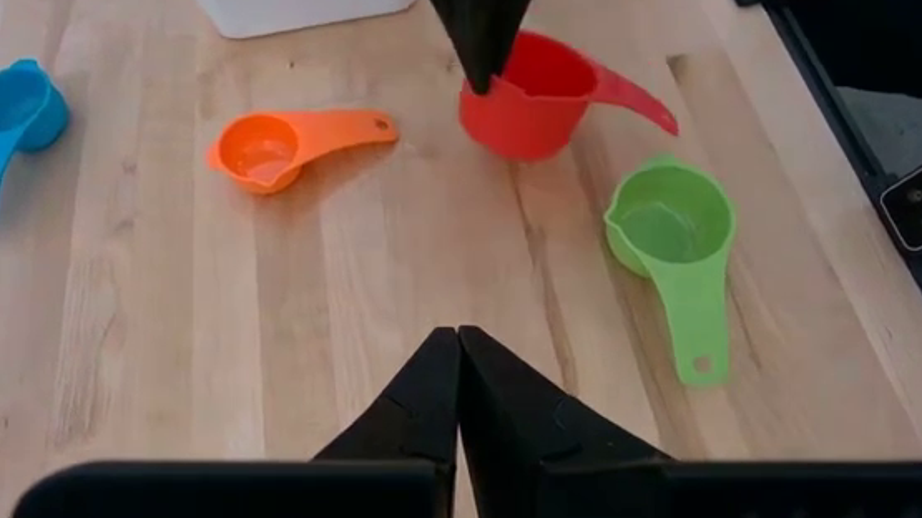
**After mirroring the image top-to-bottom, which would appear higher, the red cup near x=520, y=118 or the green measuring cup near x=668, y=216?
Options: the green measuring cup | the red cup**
the green measuring cup

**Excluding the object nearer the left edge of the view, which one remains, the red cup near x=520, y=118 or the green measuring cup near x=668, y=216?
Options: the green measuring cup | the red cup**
the green measuring cup

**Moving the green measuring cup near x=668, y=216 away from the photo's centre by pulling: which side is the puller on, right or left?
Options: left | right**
right

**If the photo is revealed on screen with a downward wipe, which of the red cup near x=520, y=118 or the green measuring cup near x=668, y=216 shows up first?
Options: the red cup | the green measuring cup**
the red cup

